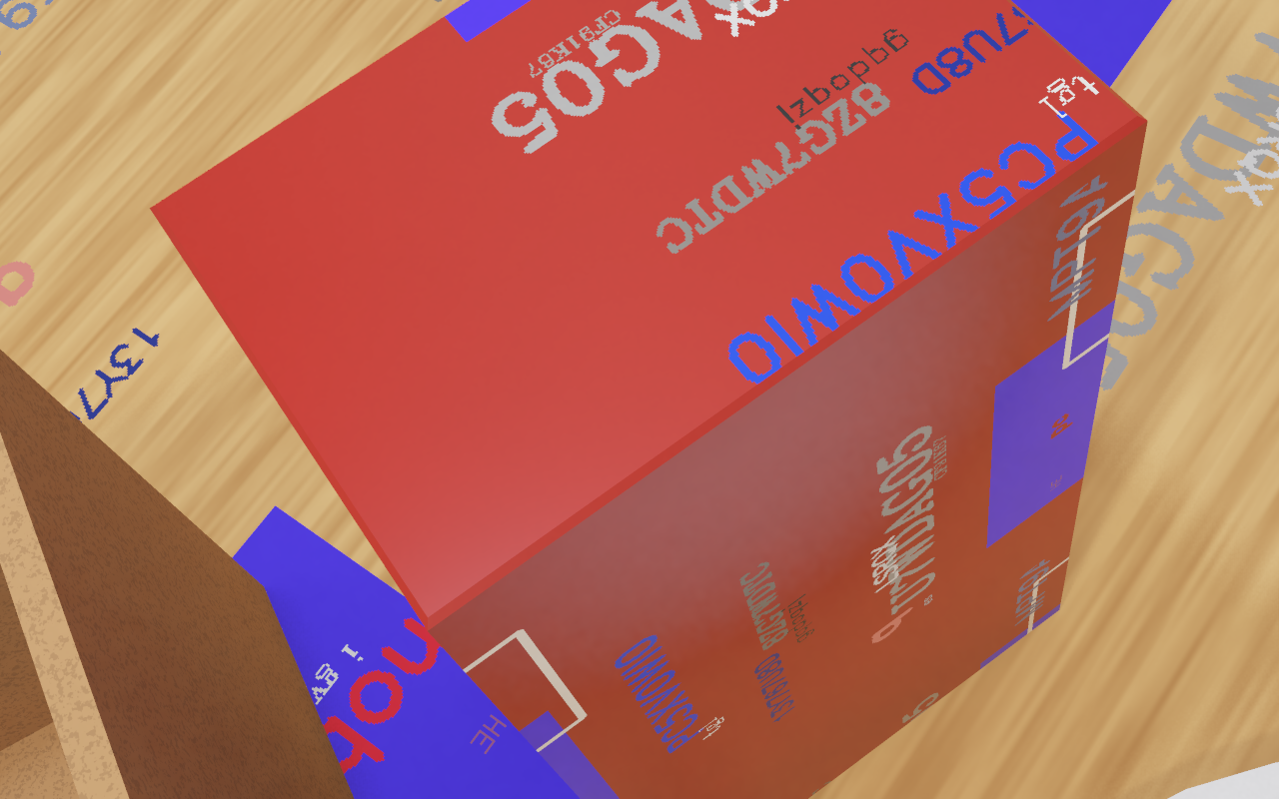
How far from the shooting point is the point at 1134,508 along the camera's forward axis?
31.8 cm

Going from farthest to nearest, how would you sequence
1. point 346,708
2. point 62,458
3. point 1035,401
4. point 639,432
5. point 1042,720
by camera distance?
1. point 346,708
2. point 1042,720
3. point 62,458
4. point 1035,401
5. point 639,432

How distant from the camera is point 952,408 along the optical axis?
7.84 inches

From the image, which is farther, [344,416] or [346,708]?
[346,708]

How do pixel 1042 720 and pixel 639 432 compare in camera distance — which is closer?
pixel 639 432

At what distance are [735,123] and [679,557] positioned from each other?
4.9cm

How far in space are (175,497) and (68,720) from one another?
155 millimetres

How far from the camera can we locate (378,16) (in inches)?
16.08

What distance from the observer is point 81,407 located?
371mm

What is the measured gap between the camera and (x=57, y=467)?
244mm

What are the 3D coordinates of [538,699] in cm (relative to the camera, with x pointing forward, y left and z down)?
(18.9, 1.2, 3.5)

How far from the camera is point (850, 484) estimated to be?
0.20 m

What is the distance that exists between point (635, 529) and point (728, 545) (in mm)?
22

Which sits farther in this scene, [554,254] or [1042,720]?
[1042,720]

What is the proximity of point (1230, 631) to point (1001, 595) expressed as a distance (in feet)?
0.18

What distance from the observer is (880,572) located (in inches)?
9.04

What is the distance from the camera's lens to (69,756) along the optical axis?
0.20 meters

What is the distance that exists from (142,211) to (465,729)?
0.16 m

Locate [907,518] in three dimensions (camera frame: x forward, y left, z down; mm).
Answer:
(219, -36, 16)

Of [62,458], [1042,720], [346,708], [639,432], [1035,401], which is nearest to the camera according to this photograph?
[639,432]

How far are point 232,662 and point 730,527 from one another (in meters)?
0.13

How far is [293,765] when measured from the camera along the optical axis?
28.6 cm

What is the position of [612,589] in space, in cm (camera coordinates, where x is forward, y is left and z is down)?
(17.8, 0.3, 2.1)
